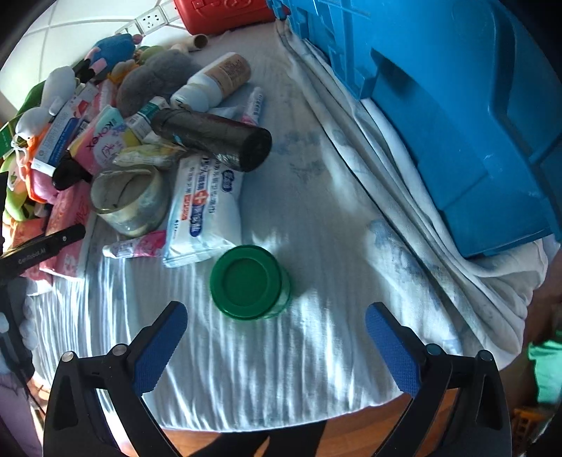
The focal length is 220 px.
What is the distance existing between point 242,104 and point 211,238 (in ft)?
0.56

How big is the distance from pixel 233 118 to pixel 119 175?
0.469ft

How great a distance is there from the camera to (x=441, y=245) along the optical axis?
10.8 centimetres

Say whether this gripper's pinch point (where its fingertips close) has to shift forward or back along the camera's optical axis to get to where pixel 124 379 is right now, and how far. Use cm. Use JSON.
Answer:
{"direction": "back", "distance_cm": 8.3}

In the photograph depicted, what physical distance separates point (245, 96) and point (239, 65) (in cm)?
4.4

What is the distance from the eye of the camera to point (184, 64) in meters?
0.22

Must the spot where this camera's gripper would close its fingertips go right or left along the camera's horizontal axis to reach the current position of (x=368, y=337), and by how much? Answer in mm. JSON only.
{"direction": "right", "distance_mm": 60}

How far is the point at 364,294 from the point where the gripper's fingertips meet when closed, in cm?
5.7

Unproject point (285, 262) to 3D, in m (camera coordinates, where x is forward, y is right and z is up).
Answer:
(0.150, 0.005, -0.017)

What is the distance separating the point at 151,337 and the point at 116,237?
0.17 meters

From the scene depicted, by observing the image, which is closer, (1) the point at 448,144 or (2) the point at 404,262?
(1) the point at 448,144

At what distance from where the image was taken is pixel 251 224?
163mm

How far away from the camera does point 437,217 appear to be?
0.352ft

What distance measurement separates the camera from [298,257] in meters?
0.15

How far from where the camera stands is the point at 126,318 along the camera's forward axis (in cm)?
15.4

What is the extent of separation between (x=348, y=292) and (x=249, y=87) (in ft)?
0.85

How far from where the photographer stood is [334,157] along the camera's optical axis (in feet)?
0.52

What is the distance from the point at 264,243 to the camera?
0.515 ft

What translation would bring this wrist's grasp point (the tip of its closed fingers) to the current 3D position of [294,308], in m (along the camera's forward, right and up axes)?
(0.011, 0.010, -0.010)

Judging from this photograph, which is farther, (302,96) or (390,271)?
(302,96)

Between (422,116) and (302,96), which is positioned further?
(302,96)

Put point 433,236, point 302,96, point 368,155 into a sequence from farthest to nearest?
point 302,96 → point 368,155 → point 433,236

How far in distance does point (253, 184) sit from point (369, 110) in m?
0.12

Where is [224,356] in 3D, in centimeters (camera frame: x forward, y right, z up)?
(13.8, -3.8, -8.6)

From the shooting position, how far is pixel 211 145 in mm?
146

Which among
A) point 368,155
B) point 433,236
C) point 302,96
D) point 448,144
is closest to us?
point 448,144

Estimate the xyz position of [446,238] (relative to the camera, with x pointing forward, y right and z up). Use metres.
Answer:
(0.104, 0.105, 0.000)
